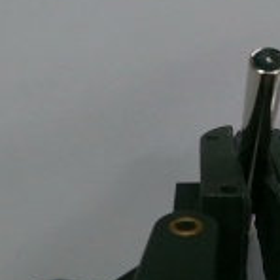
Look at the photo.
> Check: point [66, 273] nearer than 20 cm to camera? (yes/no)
Yes
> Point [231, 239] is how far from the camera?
About 7.8 cm
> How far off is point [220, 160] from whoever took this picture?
About 8.8 cm
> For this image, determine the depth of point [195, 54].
About 16.3 cm
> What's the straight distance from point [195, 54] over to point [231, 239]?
About 10.1 cm
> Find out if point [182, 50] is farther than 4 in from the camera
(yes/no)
Yes
